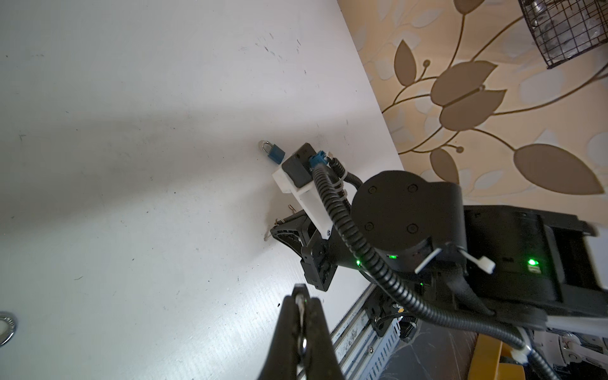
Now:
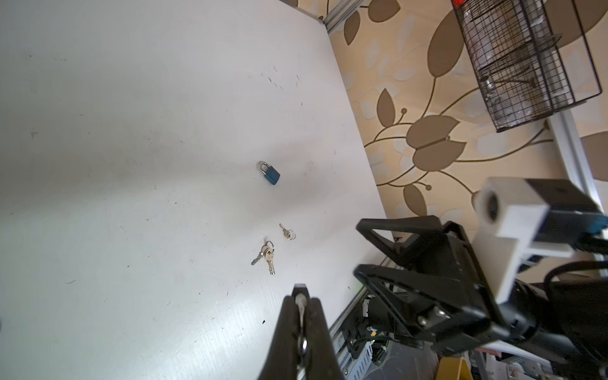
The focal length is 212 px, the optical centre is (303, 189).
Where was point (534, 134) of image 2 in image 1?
[602, 65]
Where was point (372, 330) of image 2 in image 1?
[399, 307]
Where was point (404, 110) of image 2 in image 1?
[426, 62]
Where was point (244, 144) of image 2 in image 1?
[243, 123]
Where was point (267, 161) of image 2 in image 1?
[269, 139]
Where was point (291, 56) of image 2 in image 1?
[289, 19]
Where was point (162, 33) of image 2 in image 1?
[141, 12]
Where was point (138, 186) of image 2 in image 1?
[134, 179]
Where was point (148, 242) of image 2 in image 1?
[151, 234]
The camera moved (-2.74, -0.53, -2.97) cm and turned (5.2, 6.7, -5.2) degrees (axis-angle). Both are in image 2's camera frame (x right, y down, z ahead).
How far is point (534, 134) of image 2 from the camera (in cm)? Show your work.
In image 1: (602, 65)
Lens distortion: small, but non-square pixels can throw off triangulation
Depth by eye ≈ 48.4 cm
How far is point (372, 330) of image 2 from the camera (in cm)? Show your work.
In image 1: (399, 307)
Lens distortion: small, but non-square pixels can throw off triangulation
Depth by eye ≈ 47.4 cm
